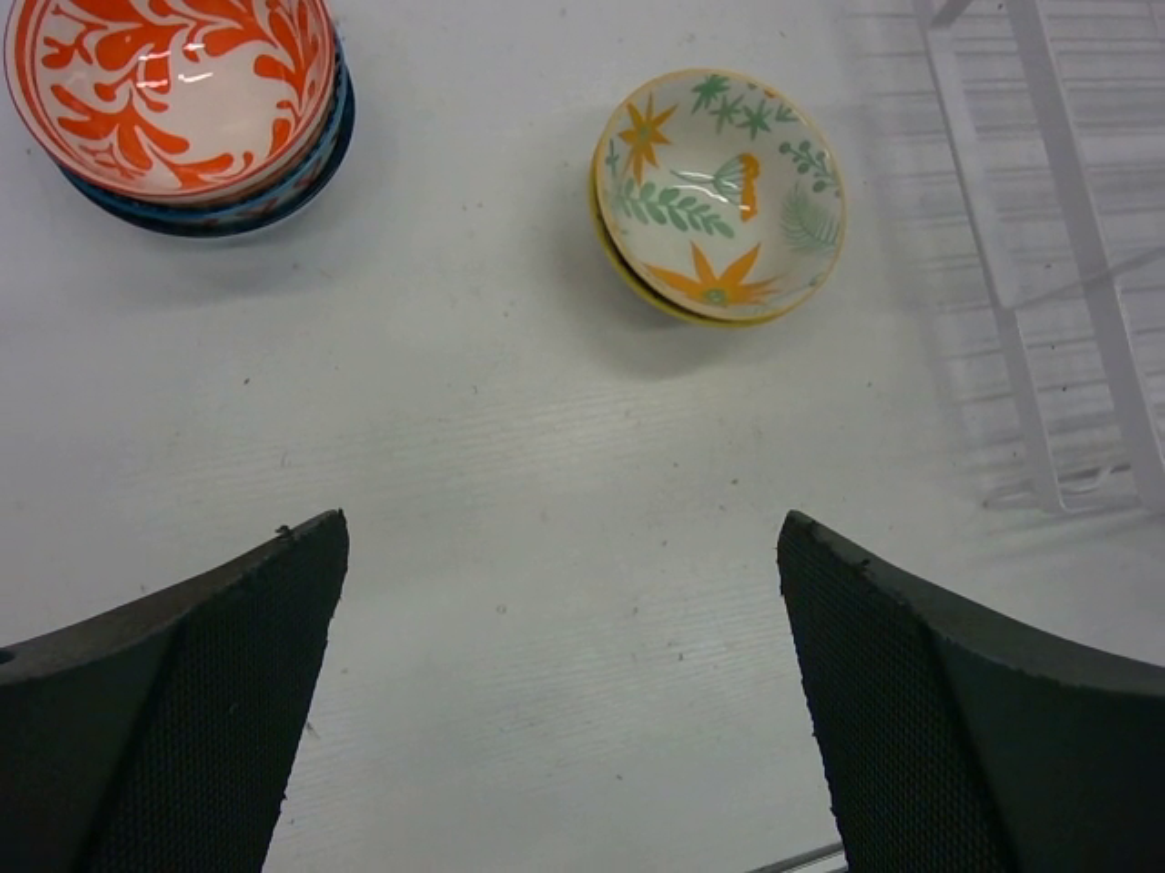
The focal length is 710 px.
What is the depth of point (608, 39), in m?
0.394
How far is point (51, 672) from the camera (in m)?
0.074
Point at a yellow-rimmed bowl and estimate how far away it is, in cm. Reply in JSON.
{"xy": [718, 180], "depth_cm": 36.9}
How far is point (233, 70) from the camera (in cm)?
30.2
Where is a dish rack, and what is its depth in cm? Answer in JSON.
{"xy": [1049, 86], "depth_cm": 32.1}
